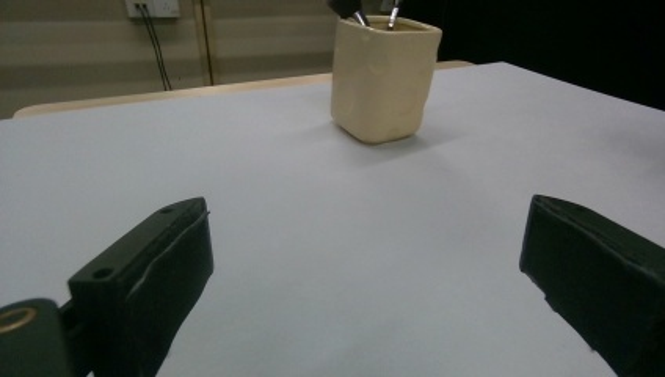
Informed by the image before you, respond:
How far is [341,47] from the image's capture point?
326 mm

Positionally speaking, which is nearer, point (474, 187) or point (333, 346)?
point (333, 346)

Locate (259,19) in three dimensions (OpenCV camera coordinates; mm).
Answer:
(-315, -720, 1447)

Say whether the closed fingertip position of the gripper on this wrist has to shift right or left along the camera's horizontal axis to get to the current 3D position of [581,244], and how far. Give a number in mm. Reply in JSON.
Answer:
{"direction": "right", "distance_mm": 46}

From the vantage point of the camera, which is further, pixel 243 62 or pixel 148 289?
pixel 243 62

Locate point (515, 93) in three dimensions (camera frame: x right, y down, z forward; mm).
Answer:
(285, -149, 530)

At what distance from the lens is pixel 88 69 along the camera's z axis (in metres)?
1.196

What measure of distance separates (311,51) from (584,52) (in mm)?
1114

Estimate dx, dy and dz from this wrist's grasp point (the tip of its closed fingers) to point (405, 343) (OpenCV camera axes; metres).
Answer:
(0.027, 0.072, 0.060)

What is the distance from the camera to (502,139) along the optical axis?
38.7cm

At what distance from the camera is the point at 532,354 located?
0.173 metres

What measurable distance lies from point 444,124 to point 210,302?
1.085 feet

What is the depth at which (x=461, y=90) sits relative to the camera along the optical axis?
0.522 meters

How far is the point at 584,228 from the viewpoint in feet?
0.247

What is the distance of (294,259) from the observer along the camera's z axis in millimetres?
215

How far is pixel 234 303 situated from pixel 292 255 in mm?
48

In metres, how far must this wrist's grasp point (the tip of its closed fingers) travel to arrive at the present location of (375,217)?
0.144

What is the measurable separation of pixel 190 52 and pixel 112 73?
0.294 meters

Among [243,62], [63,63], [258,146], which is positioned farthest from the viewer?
[243,62]

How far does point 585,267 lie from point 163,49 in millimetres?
1515

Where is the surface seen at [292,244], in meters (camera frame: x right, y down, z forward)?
(-0.027, 0.037, 0.226)

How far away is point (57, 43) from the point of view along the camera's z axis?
1.118m

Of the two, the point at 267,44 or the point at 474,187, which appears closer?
the point at 474,187

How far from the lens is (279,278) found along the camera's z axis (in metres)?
0.202

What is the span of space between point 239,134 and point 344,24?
14.8 cm

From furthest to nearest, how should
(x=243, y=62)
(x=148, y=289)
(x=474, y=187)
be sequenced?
1. (x=243, y=62)
2. (x=474, y=187)
3. (x=148, y=289)

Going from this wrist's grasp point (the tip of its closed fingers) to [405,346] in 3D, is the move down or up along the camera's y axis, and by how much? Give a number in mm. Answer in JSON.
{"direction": "down", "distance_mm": 73}
